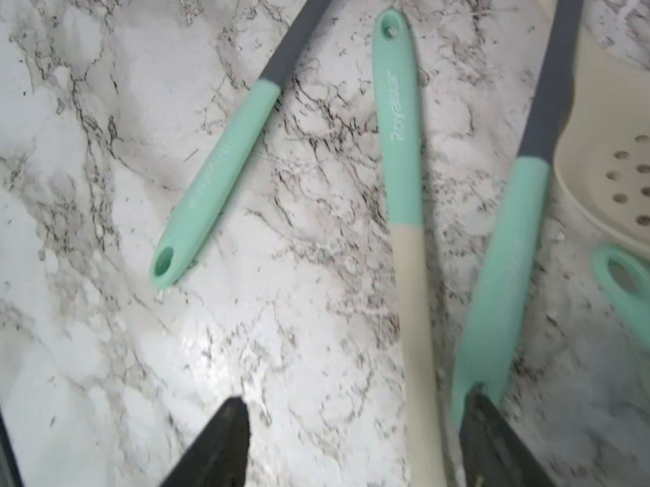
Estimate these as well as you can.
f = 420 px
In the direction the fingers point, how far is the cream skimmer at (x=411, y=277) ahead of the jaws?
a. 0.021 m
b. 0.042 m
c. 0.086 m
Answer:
c
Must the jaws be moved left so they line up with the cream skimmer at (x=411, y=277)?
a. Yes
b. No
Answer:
b
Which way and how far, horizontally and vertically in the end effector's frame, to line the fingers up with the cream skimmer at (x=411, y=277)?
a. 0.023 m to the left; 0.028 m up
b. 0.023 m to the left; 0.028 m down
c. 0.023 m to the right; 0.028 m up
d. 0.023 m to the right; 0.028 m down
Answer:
d
